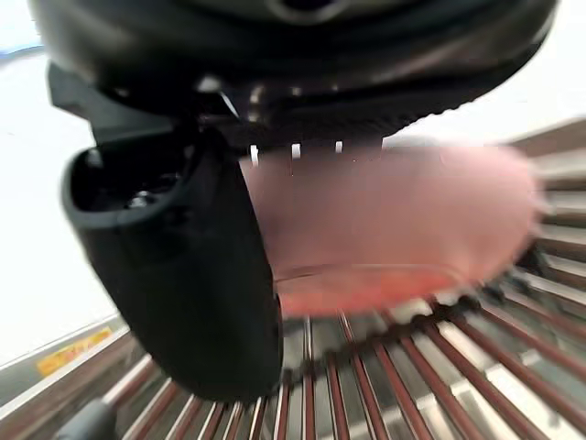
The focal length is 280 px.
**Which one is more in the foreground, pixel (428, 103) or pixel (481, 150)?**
Pixel (428, 103)

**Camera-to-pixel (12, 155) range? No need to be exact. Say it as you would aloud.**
Forty-three centimetres

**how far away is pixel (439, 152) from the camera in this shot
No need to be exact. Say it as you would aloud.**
Nine centimetres

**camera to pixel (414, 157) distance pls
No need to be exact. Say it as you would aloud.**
Nine centimetres

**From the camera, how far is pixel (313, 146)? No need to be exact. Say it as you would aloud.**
Nine centimetres

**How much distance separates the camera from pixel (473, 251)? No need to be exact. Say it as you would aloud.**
Ten centimetres

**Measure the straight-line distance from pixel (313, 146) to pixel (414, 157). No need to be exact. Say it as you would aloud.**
Three centimetres

